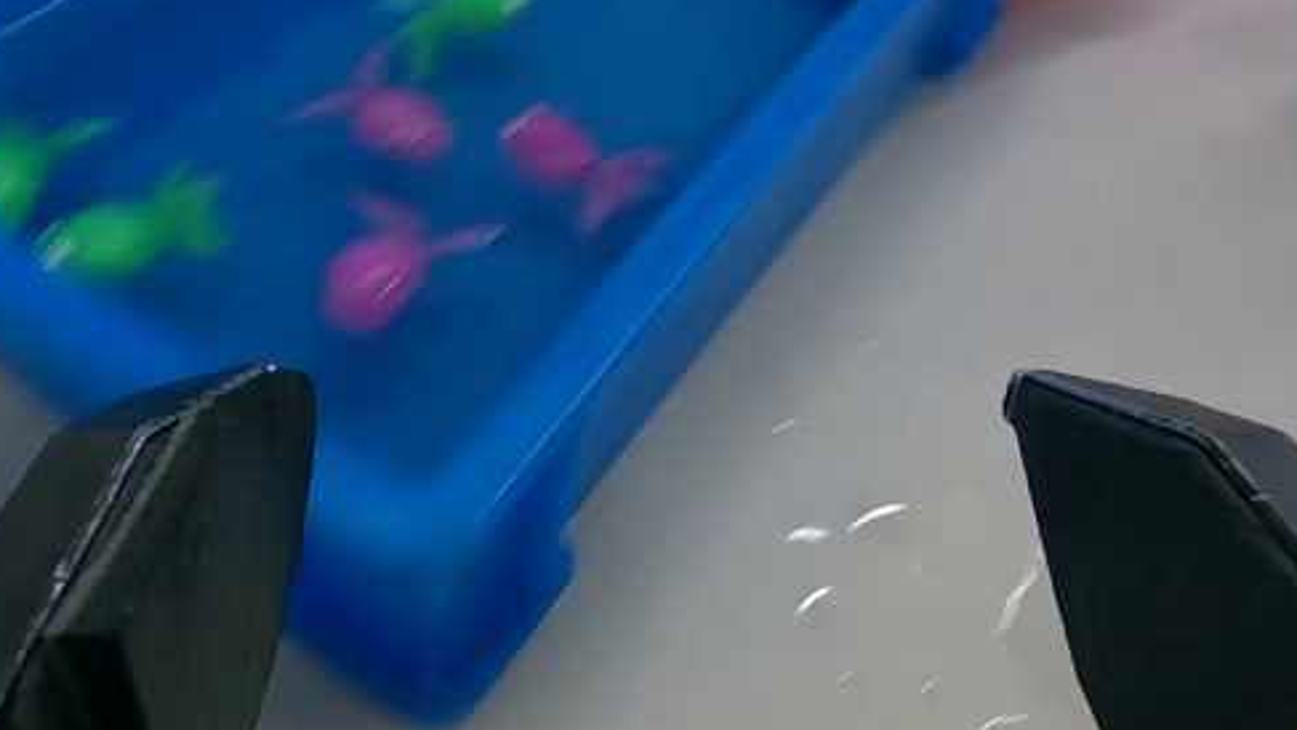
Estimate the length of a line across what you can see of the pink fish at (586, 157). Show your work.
Physical span ≈ 3.3 cm
Edge pixels: (533, 107), (630, 199)
Apparent span = √((630 - 533)² + (199 - 107)²) = 134 px
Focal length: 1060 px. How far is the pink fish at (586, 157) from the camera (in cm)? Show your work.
Depth = focal length · physical span / apparent span = 1060 · 3.3 / 134 = 26.1 cm
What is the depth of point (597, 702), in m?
0.196
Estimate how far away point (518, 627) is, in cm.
19.3
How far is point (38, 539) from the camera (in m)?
0.062
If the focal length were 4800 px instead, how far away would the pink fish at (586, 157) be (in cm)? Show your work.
Depth = focal length · physical span / apparent span = 4800 · 3.3 / 134 = 118.2 cm
